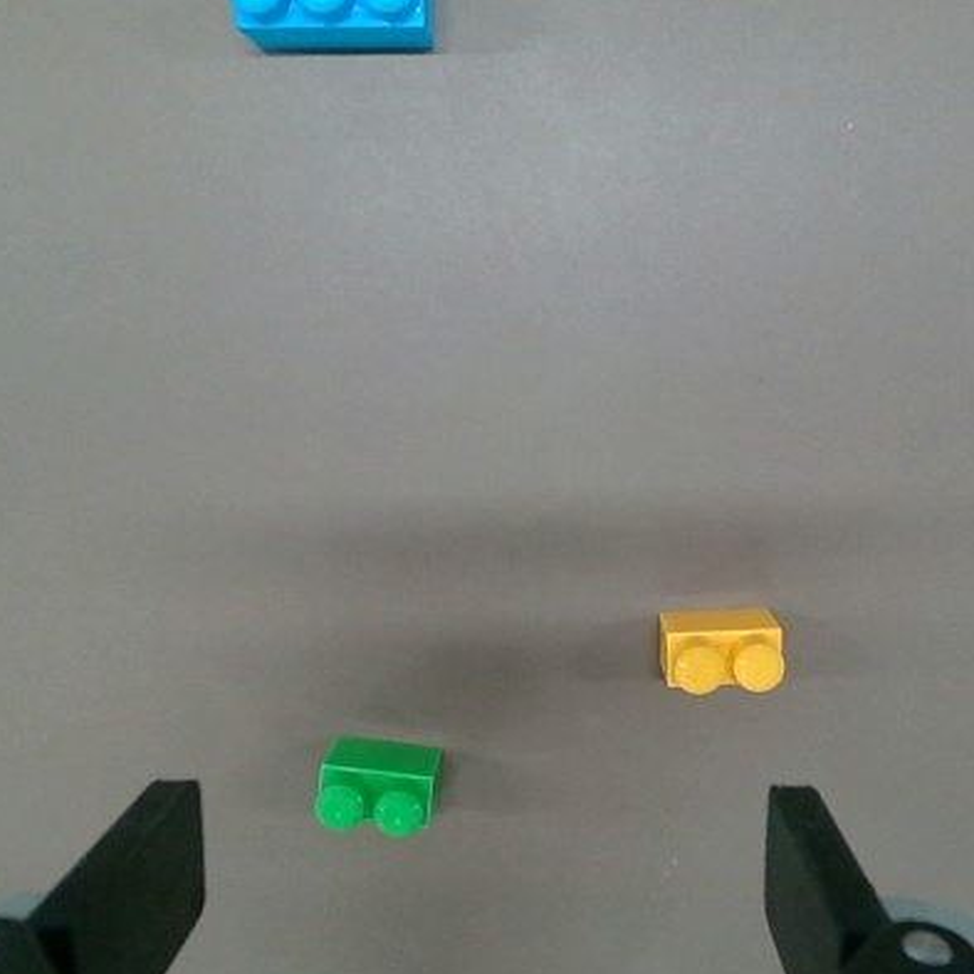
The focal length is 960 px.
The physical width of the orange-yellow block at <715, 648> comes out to 4.1 centimeters.
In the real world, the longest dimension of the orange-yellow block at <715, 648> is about 6.4 centimeters.
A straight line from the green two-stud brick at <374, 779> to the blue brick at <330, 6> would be 40.2 centimeters long.
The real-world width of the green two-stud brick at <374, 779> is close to 4.4 centimeters.
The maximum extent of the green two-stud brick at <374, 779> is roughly 6.3 centimeters.
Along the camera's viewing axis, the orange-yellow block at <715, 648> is 50.8 centimeters out.
